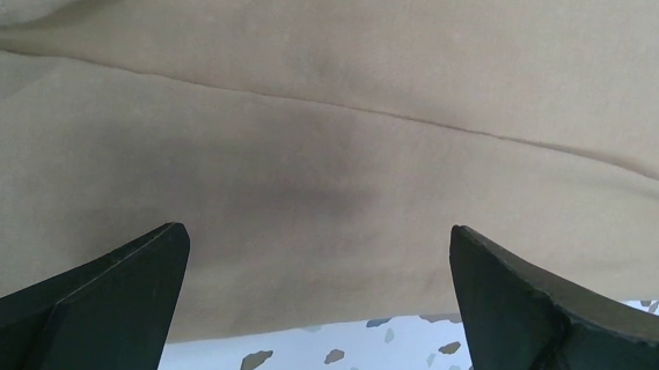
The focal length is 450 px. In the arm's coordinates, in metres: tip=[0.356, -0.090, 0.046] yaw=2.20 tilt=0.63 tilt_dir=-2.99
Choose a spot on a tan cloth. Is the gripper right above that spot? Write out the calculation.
Tan cloth: at (323, 118)
Spot straight below the gripper: (291, 196)
Gap right in the image ≈ 0.014 m
Gap up in the image ≈ 0.031 m
Image right, in the arm's axes = (cos(yaw), sin(yaw)) = (cos(2.20), sin(2.20)) = (-0.589, 0.808)
Image up, in the arm's axes = (-sin(yaw), cos(yaw)) = (-0.808, -0.589)
Move = gap right * image right + gap up * image up = 0.014 * (-0.589, 0.808) + 0.031 * (-0.808, -0.589) = (-0.033, -0.007) m
Goal = tip + move = (0.356, -0.090) + (-0.033, -0.007) = (0.323, -0.097) m
Length of the move = sqrt((-0.033)^2 + (-0.007)^2) = 0.034 m
Lined up (within 0.02 m)? 0.034 >= 0.02, so no
